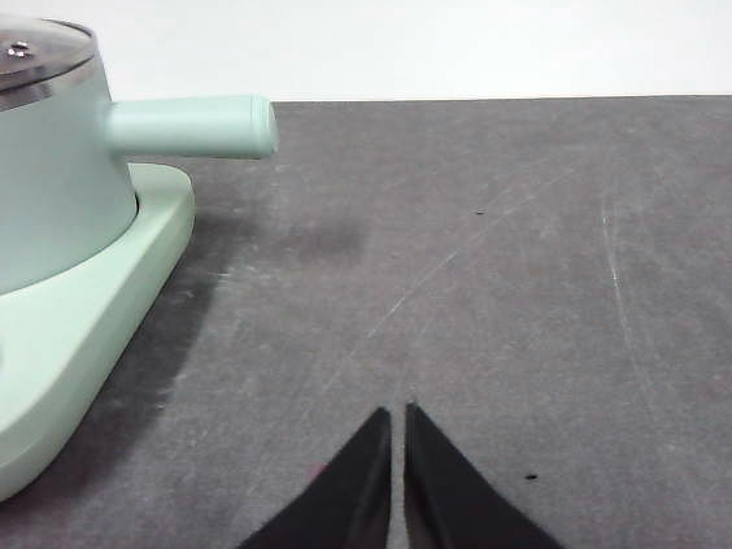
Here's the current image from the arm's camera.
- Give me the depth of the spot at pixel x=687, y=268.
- 14.7 in
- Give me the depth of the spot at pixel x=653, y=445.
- 10.1 in
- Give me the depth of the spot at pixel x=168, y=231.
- 13.1 in
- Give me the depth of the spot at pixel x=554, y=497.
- 9.3 in
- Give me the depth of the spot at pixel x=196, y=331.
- 13.3 in
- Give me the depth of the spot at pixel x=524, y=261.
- 15.3 in
